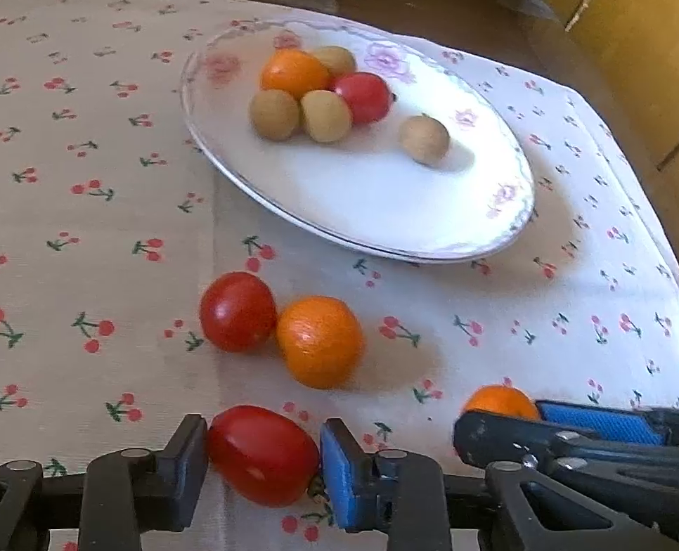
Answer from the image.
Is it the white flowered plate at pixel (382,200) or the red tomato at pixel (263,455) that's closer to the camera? red tomato
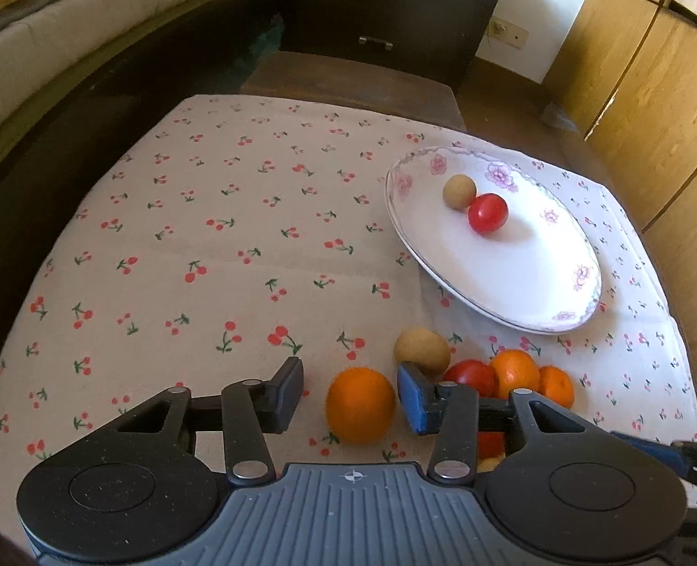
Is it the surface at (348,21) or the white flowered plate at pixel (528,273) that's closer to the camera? white flowered plate at pixel (528,273)
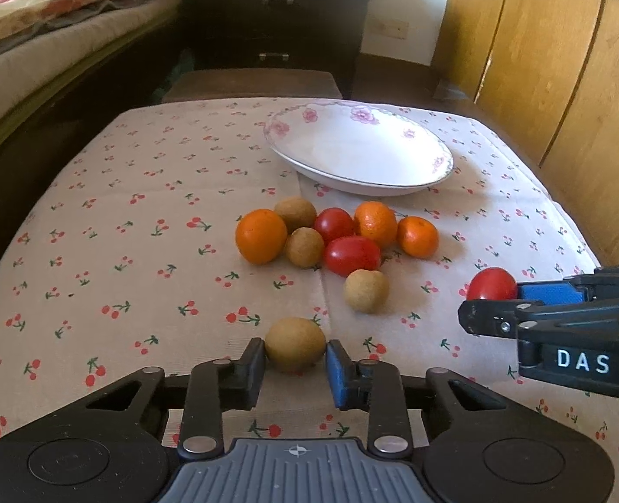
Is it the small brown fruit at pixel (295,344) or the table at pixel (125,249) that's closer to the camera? small brown fruit
